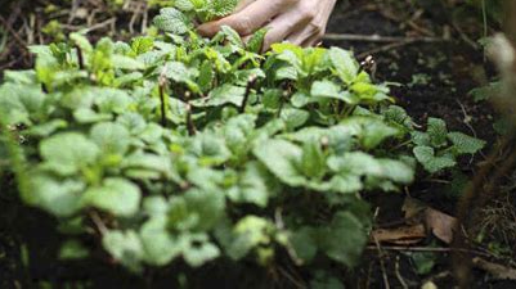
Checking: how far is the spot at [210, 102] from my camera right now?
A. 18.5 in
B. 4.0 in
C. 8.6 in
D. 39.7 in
D.
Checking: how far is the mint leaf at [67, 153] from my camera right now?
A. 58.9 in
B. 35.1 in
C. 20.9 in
B.
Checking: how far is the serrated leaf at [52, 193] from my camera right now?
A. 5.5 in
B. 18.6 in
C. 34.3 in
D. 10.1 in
C.
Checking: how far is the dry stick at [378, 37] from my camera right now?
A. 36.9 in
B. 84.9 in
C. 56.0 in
C.
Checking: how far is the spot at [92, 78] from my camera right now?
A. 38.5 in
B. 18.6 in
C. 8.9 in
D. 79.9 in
A.
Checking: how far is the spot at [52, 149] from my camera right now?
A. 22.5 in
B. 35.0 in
B.
